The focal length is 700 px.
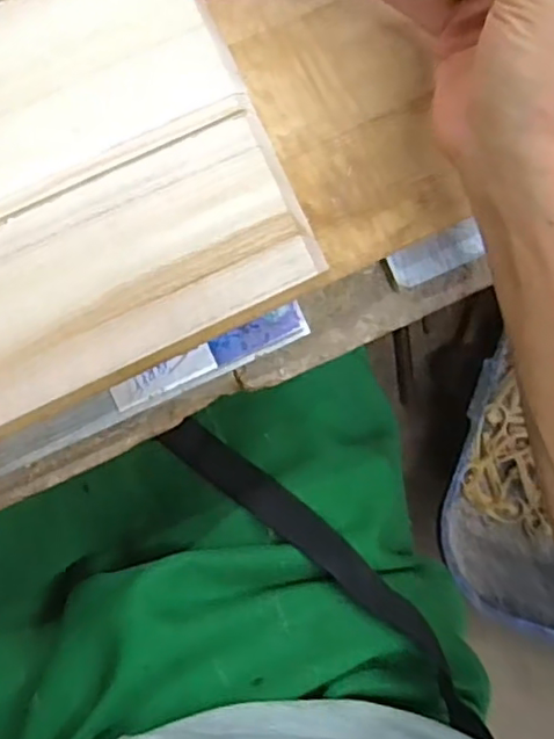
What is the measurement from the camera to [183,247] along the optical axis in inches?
12.66

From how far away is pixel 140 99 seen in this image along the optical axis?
318 millimetres

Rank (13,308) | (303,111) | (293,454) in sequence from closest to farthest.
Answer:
(13,308)
(303,111)
(293,454)

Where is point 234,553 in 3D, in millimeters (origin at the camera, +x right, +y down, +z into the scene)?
(-25, 103, 398)

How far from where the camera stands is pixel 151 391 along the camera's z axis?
0.34m

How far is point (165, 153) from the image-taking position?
32.0 centimetres

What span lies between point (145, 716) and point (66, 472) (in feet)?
0.42

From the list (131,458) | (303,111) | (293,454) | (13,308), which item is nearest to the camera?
(13,308)

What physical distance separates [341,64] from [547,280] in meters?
0.14

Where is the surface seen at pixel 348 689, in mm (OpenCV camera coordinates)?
(36, 166, 381)

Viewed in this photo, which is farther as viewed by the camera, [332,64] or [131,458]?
[131,458]

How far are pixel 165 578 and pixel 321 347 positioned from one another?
0.498 feet

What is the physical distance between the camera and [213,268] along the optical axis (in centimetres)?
32.5

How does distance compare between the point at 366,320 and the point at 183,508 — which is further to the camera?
the point at 183,508

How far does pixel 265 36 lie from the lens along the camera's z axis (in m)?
0.34

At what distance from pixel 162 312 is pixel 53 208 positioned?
0.07 m

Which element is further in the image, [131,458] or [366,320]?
[131,458]

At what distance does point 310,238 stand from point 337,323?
0.167 ft

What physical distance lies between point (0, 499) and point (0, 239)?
127 millimetres

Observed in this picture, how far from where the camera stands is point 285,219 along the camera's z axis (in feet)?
1.08

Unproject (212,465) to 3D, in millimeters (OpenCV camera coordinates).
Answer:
(-41, 59, 437)

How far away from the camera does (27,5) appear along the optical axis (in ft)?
1.01

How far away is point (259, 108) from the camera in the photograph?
335mm
